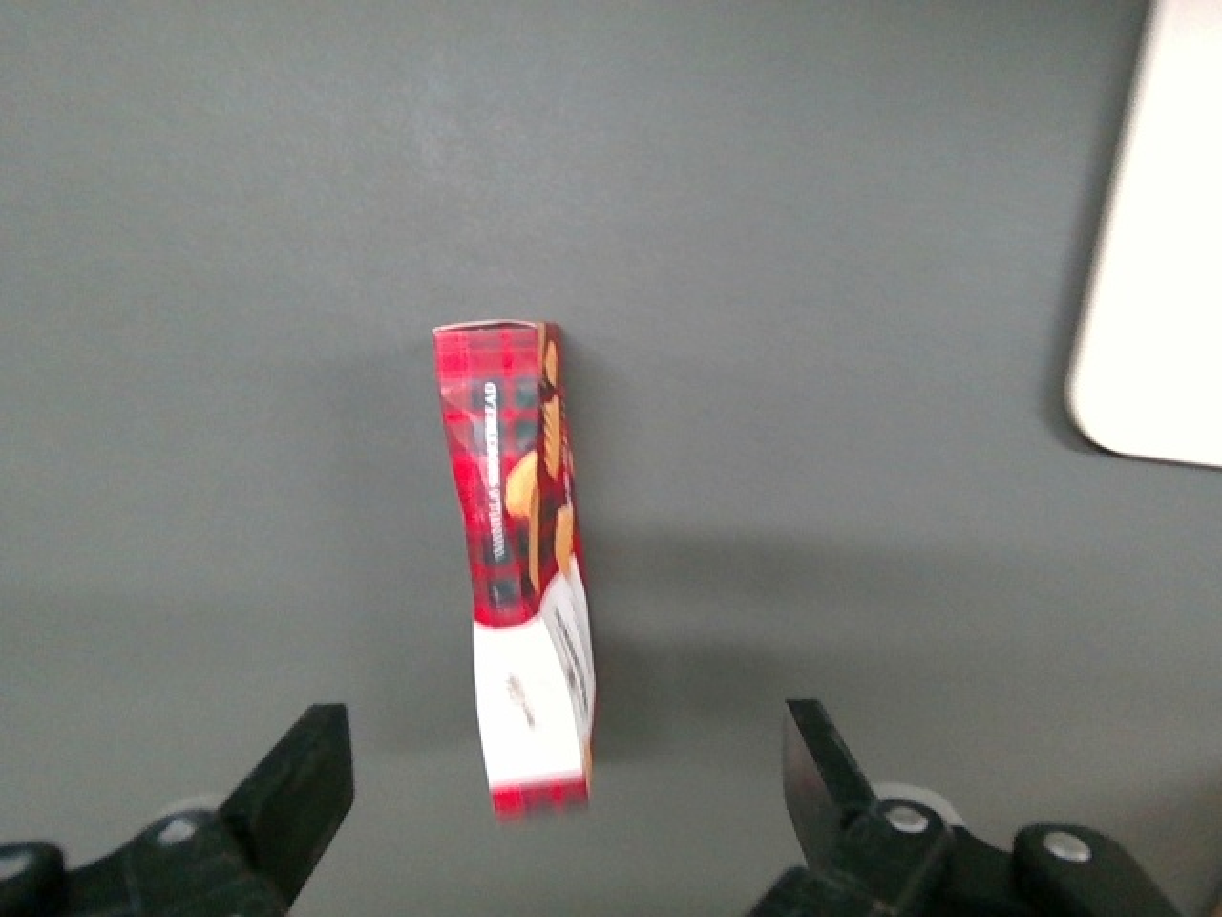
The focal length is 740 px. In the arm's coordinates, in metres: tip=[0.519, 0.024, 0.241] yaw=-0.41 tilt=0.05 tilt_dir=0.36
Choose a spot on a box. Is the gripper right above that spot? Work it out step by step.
Box: pixel (520, 575)
Where the gripper would land: (576, 510)
Offset right in the image ~ -0.022 m
Offset up in the image ~ -0.012 m
Image right, in the arm's axes = (cos(yaw), sin(yaw)) = (cos(-0.41), sin(-0.41)) = (0.917, -0.399)
Image up, in the arm's axes = (-sin(yaw), cos(yaw)) = (0.399, 0.917)
Move = offset right * image right + offset up * image up = -0.022 * (0.917, -0.399) + (-0.012) * (0.399, 0.917) = (-0.025, -0.002) m
New position = tip + move = (0.519, 0.024) + (-0.025, -0.002) = (0.494, 0.022) m
Distance to move = sqrt((-0.025)**2 + (-0.002)**2) = 0.025 m
Lined up (within 0.02 m)? 0.025 >= 0.02, so no
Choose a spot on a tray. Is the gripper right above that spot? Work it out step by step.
Tray: pixel (1165, 287)
Where the gripper would land: (576, 510)
Offset right in the image ~ 0.313 m
Offset up in the image ~ 0.114 m
Image right, in the arm's axes = (cos(yaw), sin(yaw)) = (cos(-0.41), sin(-0.41)) = (0.917, -0.399)
Image up, in the arm's axes = (-sin(yaw), cos(yaw)) = (0.399, 0.917)
Move = offset right * image right + offset up * image up = 0.313 * (0.917, -0.399) + 0.114 * (0.399, 0.917) = (0.333, -0.020) m
New position = tip + move = (0.519, 0.024) + (0.333, -0.020) = (0.852, 0.004) m
Distance to move = sqrt(0.333**2 + (-0.020)**2) = 0.334 m
Lined up (within 0.02 m)? 0.334 >= 0.02, so no
